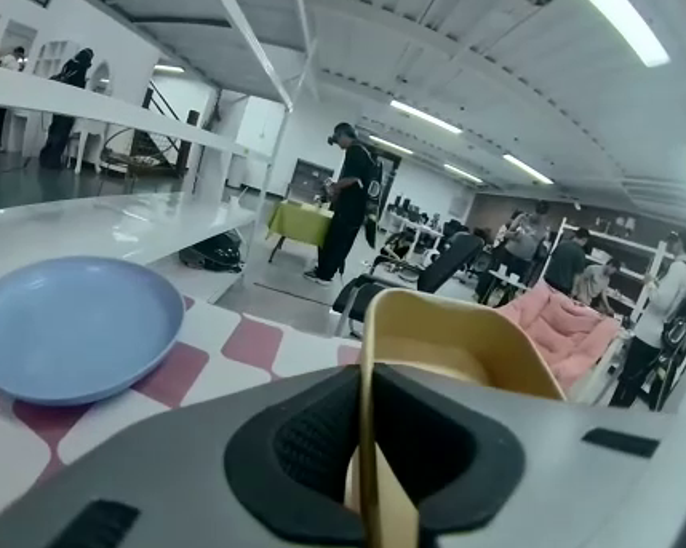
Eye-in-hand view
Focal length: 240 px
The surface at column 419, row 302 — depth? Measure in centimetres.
The depth is 15 centimetres.
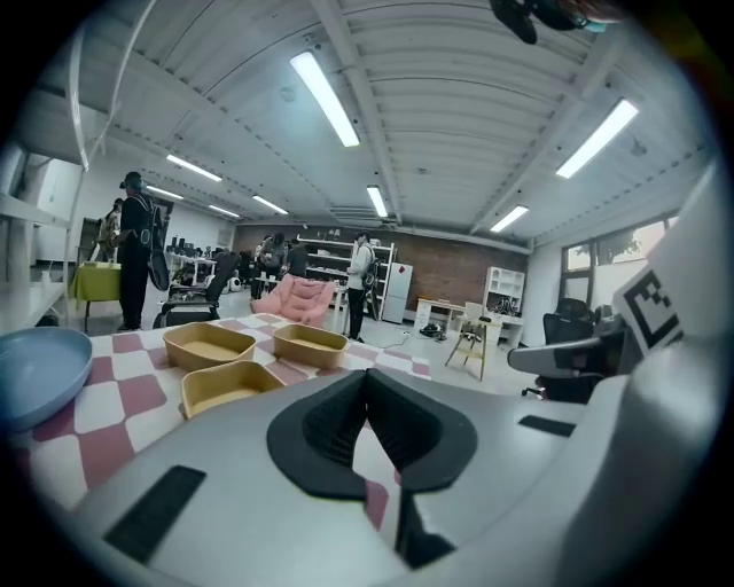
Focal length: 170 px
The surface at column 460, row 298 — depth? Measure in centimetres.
The depth is 435 centimetres.
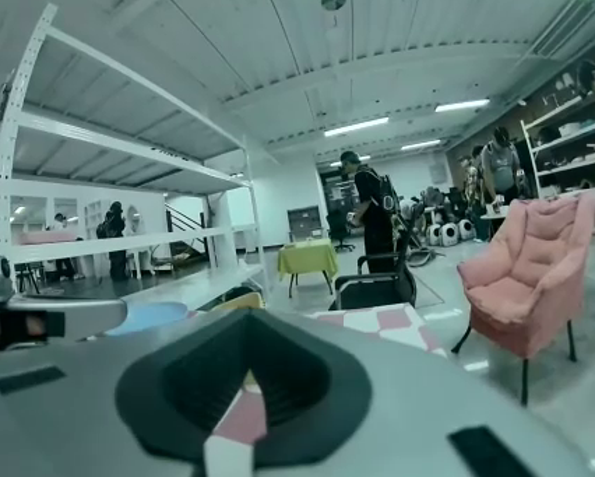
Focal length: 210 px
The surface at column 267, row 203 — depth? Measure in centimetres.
The depth is 523 centimetres.
